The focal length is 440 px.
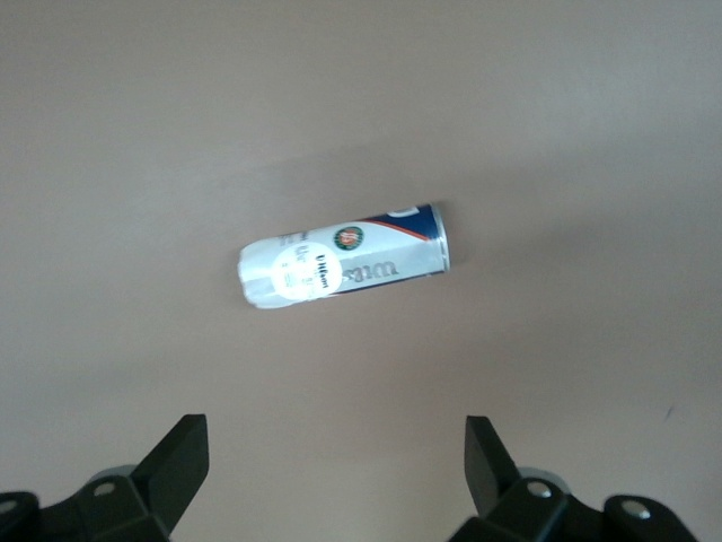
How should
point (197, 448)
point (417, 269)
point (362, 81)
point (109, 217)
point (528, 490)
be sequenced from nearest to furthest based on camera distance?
point (528, 490)
point (197, 448)
point (417, 269)
point (362, 81)
point (109, 217)

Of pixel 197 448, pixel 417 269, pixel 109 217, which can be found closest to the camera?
pixel 197 448

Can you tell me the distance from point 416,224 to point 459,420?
266mm

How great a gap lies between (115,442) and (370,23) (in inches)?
23.12

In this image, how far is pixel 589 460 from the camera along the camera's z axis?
55.3 centimetres

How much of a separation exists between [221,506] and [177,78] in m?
0.528

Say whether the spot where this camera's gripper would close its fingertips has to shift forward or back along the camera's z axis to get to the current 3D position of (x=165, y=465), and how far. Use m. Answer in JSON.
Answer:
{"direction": "back", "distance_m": 0.046}

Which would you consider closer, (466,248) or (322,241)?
(322,241)

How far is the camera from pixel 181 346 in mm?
529

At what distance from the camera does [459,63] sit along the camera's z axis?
0.462 meters

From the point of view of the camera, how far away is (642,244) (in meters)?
0.498

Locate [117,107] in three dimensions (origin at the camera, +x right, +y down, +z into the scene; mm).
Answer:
(-270, -184, 475)

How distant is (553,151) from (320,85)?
0.264m

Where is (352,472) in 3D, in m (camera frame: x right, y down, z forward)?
(-0.015, 0.253, 0.561)

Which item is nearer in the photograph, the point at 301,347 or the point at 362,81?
the point at 362,81

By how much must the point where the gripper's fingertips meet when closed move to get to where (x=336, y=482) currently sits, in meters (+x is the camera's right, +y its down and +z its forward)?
(-0.026, 0.206, 0.400)

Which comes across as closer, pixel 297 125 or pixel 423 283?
pixel 297 125

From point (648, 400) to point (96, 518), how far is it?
2.004 feet

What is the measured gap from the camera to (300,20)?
0.456m

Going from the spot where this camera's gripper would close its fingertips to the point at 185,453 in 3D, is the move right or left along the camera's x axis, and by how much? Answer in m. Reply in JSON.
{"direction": "left", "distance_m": 0.044}

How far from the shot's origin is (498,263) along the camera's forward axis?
50.4 centimetres

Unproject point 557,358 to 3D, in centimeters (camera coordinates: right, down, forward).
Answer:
(23.4, 10.0, 52.7)

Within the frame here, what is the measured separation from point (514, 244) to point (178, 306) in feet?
1.315

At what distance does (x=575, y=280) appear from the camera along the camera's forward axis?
50.7 cm

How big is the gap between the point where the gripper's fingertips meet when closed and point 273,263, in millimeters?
297

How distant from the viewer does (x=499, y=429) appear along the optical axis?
0.546 m

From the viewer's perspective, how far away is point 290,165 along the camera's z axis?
48.6 cm
